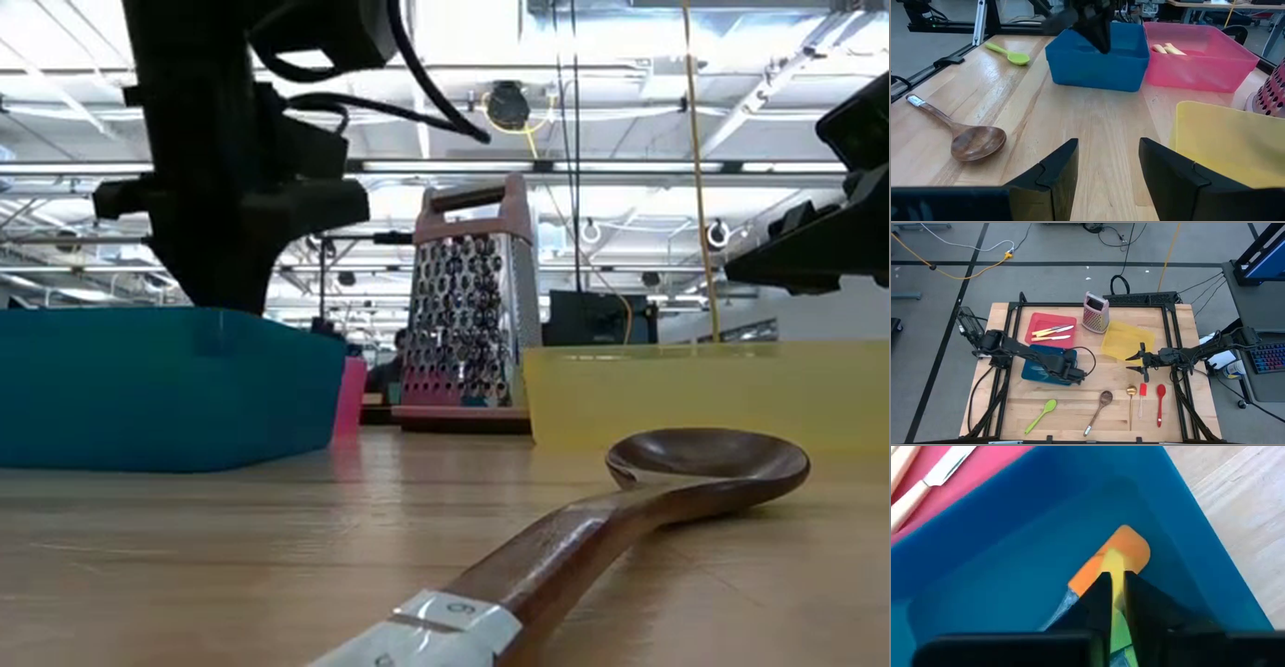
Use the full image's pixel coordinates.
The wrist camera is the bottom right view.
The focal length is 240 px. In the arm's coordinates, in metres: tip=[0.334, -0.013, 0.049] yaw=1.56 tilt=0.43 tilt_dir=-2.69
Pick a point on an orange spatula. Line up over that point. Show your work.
Orange spatula: at (1128, 545)
Where the gripper would land: (1124, 568)
Offset right in the image: about 0.004 m
Offset up in the image: about 0.016 m
Image right, in the arm's axes = (cos(yaw), sin(yaw)) = (cos(1.56), sin(1.56)) = (0.011, 1.000)
Image up, in the arm's axes = (-sin(yaw), cos(yaw)) = (-1.000, 0.011)
Move = offset right * image right + offset up * image up = 0.004 * (0.011, 1.000) + 0.016 * (-1.000, 0.011) = (-0.016, 0.004) m
Target = tip + move = (0.334, -0.013) + (-0.016, 0.004) = (0.318, -0.009) m
Distance to move = sqrt((-0.016)^2 + 0.004^2) = 0.016 m
Lined up already (within 0.02 m)? 0.016 < 0.02, so yes
